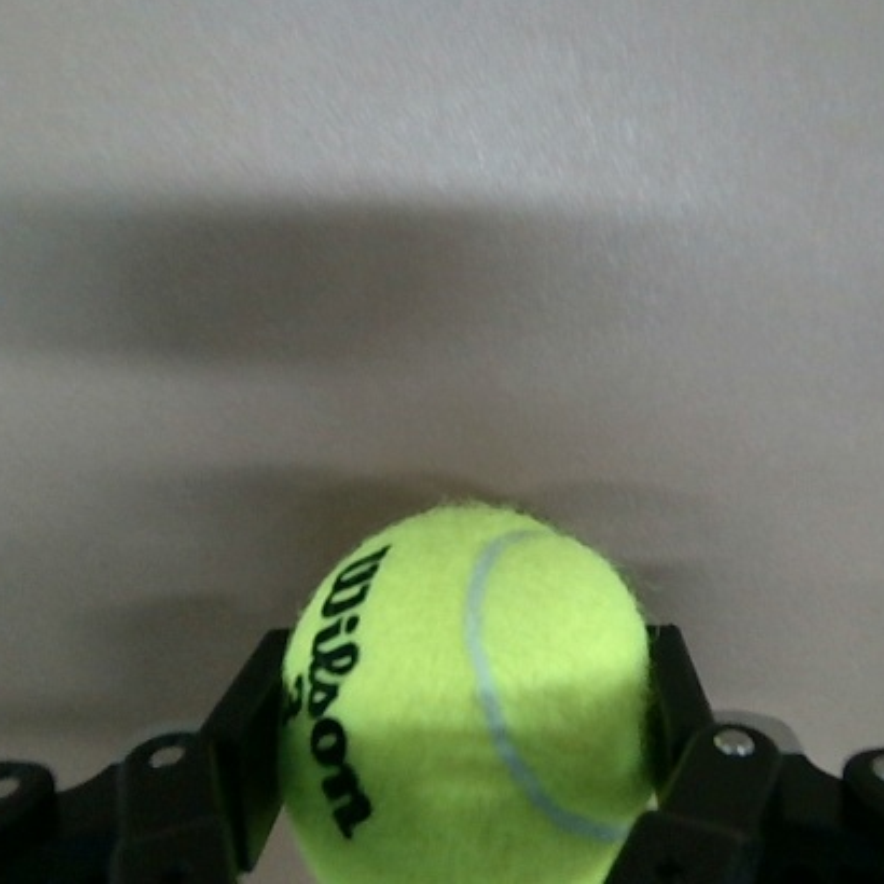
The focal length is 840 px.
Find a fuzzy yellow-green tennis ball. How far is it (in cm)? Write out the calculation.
Position in the image: (468, 656)
Edge pixels: (287, 694), (647, 694)
Apparent span = 647 − 287 = 360 px
Real span ≈ 5.6 cm
Depth = focal length × real span ÷ apparent span = 840 × 5.6 ÷ 360 = 13.1 cm
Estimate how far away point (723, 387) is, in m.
0.169
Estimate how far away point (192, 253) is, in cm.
15.4
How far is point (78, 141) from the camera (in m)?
0.149
